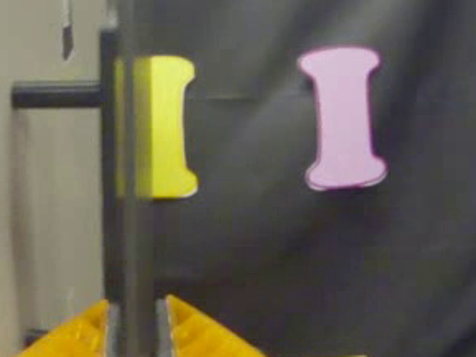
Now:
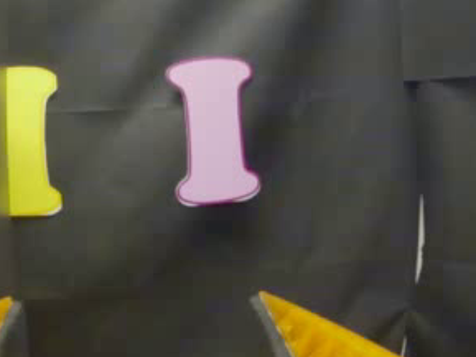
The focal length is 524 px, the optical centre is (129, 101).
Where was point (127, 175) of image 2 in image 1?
[259, 160]
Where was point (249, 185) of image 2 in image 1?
[375, 171]
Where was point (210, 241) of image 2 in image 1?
[338, 224]
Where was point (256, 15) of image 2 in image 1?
[383, 5]
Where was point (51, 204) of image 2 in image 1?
[188, 187]
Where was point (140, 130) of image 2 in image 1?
[273, 117]
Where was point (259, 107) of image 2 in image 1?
[386, 95]
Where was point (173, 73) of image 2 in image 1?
[304, 61]
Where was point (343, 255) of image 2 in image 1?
[461, 242]
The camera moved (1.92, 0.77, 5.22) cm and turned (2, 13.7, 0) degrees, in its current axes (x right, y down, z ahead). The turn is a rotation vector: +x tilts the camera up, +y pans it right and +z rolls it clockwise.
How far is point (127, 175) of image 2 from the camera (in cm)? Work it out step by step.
Same point in image 1: (259, 160)
Lens distortion: too large to triangulate
Depth by eye ≈ 92.9 cm
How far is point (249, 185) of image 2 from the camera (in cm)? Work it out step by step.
Same point in image 1: (375, 171)
Lens distortion: too large to triangulate
Depth by eye ≈ 91.7 cm
